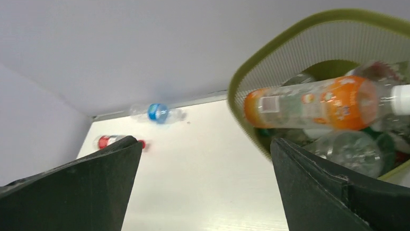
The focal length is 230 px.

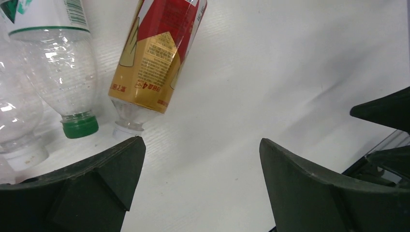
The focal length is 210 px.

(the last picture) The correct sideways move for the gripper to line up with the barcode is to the left.
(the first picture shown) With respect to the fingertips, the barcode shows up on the right side of the frame.
